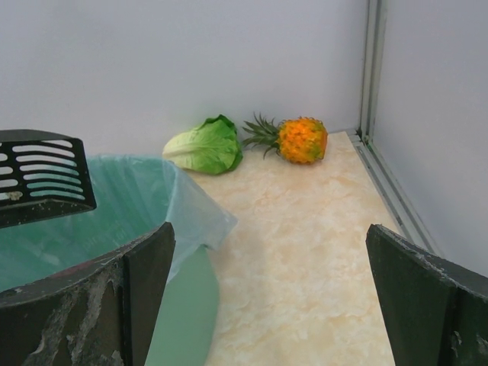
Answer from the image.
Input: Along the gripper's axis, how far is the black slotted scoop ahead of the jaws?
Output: 0.13 meters.
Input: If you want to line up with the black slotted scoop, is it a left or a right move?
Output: Left.
